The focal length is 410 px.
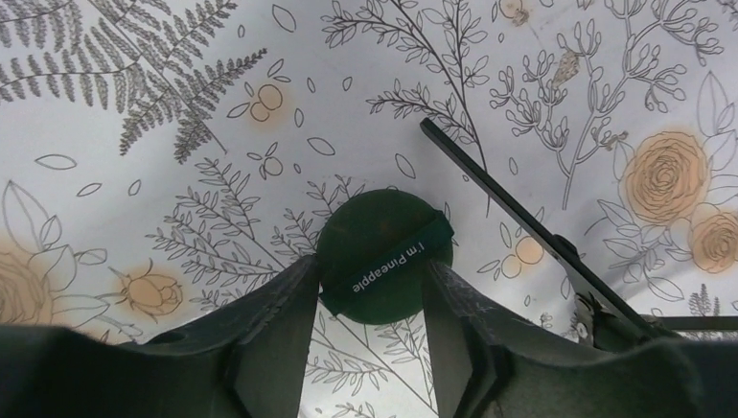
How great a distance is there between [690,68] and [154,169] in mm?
210

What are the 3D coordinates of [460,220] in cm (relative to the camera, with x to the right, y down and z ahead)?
(3.6, 0.4, 16.2)

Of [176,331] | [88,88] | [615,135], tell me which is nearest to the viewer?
[176,331]

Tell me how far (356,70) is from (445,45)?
0.034 metres

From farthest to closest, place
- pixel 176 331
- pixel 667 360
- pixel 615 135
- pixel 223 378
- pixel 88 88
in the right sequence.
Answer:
pixel 615 135 → pixel 88 88 → pixel 176 331 → pixel 223 378 → pixel 667 360

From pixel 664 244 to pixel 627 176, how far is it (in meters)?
0.036

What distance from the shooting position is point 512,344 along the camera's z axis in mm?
73

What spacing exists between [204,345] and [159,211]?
0.092 meters

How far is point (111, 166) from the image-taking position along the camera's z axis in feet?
0.472

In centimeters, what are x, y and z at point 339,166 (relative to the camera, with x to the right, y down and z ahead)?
(-1.1, -1.6, 15.3)

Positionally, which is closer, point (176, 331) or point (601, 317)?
point (176, 331)

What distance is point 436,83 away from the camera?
6.02 inches

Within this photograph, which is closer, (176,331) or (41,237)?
(176,331)

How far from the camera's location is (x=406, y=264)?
150 millimetres

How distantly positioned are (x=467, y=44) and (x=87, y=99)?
13.4 centimetres

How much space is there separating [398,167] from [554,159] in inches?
2.49

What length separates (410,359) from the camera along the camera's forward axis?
0.553ft

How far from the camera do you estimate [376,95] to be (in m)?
0.151

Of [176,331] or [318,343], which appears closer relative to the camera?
[176,331]

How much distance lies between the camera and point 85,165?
0.143 meters

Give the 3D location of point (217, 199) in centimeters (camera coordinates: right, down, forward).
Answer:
(-5.5, -0.3, 15.0)

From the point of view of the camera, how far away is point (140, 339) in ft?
0.506

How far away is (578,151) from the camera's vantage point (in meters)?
0.164
